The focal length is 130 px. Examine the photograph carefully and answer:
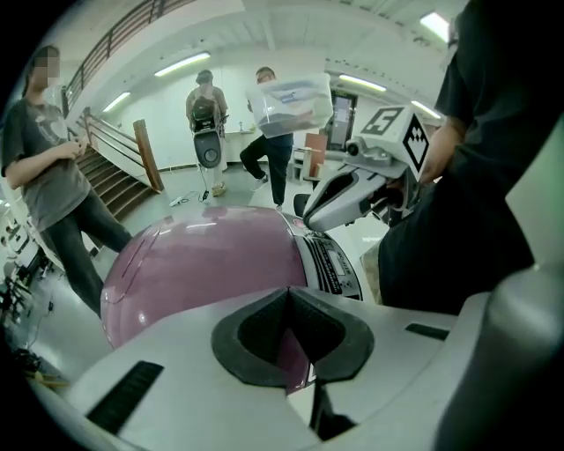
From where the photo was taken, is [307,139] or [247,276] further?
[307,139]

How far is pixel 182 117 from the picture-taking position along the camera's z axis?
198.5cm

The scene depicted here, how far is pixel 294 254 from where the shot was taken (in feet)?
0.486

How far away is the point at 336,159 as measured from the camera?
4377mm

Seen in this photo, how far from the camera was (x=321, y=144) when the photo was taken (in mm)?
2369

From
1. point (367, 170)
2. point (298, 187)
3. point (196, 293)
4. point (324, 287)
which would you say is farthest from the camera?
point (298, 187)

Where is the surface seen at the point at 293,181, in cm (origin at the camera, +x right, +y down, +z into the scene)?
(16.0, -84.1, 254.4)

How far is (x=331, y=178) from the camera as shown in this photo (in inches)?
7.13

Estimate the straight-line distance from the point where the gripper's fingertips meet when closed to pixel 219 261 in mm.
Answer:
78

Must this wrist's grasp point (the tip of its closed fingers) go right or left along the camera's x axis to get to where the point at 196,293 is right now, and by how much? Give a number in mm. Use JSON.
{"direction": "left", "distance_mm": 87}

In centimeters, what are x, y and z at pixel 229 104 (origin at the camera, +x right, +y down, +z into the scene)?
(-110.1, -234.4, 196.9)

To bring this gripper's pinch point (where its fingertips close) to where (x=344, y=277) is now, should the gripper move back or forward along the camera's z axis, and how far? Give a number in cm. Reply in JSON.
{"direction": "forward", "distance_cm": 3.2}

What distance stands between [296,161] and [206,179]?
173.7 cm

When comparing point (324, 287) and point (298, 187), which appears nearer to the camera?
point (324, 287)

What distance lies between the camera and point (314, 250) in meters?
0.160

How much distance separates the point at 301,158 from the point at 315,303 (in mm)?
2564

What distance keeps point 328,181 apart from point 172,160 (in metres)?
4.089

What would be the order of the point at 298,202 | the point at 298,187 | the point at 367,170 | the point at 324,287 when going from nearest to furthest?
the point at 324,287
the point at 367,170
the point at 298,202
the point at 298,187

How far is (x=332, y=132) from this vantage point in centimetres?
430.5

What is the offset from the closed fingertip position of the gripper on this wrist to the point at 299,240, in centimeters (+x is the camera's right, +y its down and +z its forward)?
(0.9, -3.2, 5.6)

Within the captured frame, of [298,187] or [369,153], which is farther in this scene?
[298,187]

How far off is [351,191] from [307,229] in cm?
8.2

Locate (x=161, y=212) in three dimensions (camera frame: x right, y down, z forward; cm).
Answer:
(-161.6, -14.3, 136.1)

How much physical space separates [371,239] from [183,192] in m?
2.912

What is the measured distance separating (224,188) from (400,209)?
208.5cm

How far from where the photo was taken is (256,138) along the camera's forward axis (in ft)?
7.218

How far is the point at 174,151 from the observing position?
95.86 inches
